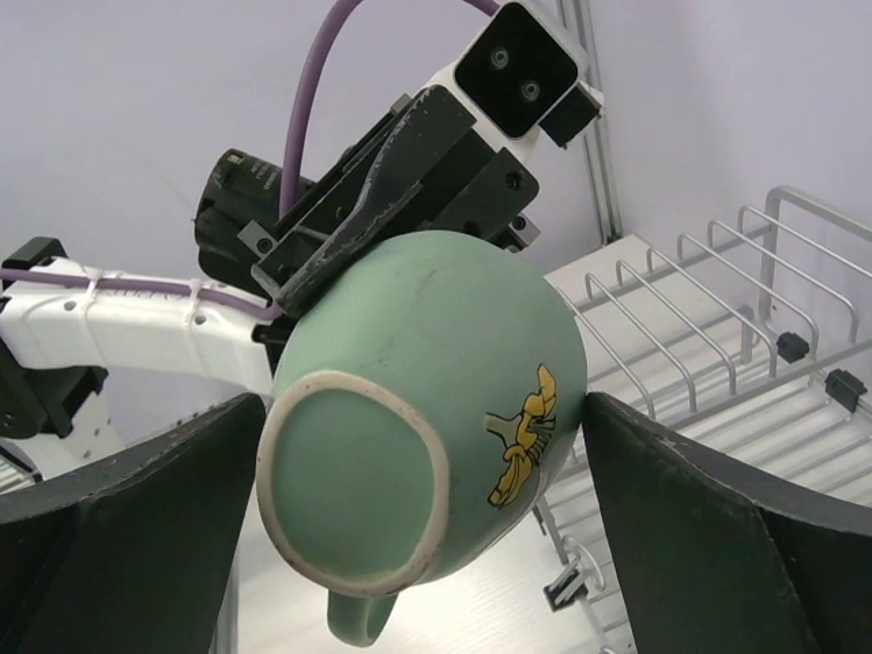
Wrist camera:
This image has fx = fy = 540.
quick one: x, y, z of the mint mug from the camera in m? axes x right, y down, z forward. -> (-0.002, 0.016, 0.099)
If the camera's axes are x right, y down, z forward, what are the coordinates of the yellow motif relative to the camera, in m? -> (0.019, 0.022, 0.115)
